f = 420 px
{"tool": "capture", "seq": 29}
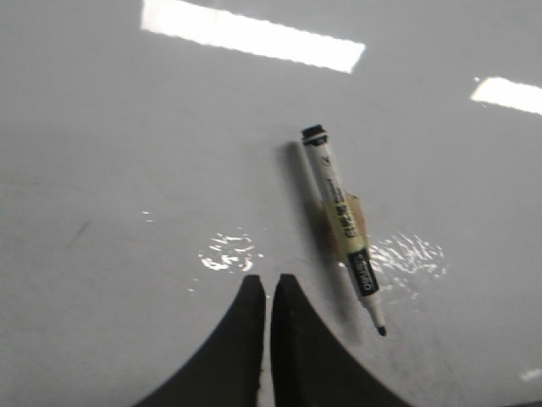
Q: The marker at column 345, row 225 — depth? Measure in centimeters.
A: 24.6 cm
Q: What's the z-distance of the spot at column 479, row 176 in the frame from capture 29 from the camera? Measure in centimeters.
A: 32.1 cm
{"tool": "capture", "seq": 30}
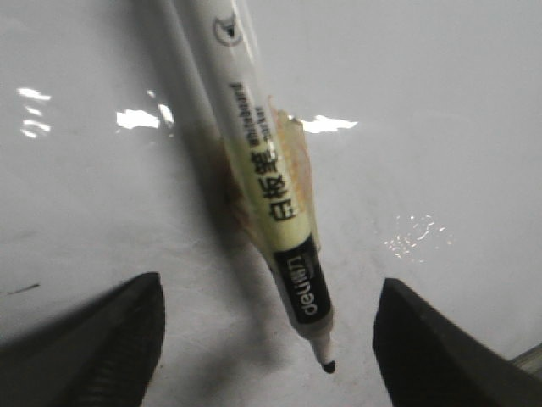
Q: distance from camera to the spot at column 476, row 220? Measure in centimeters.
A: 20.4 cm
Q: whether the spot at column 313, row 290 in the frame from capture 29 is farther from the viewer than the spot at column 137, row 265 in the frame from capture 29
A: Yes
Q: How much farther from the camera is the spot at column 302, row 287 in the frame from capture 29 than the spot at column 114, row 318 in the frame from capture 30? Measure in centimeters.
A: 17.4 cm
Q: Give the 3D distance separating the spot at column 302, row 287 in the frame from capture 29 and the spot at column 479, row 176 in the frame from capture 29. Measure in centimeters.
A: 16.7 cm
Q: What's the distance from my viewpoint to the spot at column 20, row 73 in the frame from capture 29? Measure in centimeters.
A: 20.8 cm
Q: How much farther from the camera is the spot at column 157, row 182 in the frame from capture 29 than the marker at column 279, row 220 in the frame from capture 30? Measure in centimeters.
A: 12.2 cm
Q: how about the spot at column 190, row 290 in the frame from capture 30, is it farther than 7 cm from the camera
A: Yes
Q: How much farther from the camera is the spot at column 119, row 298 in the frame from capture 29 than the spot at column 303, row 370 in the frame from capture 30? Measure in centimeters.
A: 5.6 cm
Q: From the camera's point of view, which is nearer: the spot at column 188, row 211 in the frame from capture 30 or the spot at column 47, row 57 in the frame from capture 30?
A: The spot at column 47, row 57 in the frame from capture 30
